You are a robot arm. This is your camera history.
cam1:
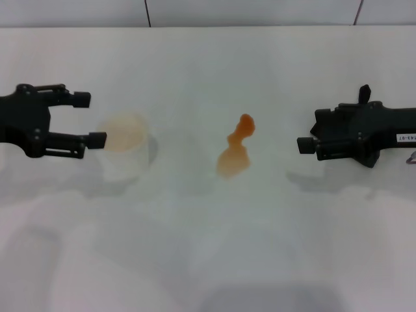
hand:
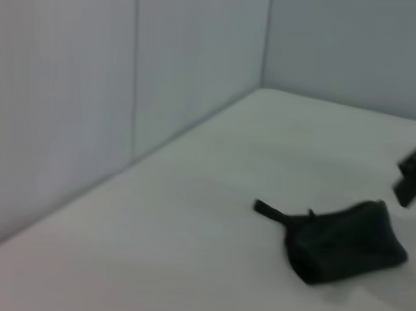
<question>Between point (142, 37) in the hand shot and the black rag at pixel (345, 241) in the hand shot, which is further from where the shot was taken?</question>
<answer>point (142, 37) in the hand shot</answer>
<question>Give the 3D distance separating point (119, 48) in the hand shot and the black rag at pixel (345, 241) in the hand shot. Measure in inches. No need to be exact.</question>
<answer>approx. 12 inches</answer>
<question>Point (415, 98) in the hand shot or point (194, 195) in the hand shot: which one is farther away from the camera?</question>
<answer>point (415, 98) in the hand shot</answer>
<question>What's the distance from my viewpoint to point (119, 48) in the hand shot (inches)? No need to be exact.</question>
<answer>approx. 25 inches</answer>
